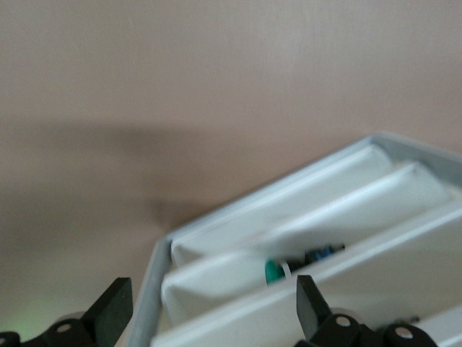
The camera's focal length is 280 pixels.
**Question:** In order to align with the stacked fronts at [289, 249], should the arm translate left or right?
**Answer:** Right.

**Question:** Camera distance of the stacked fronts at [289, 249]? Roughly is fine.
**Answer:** 26 cm.

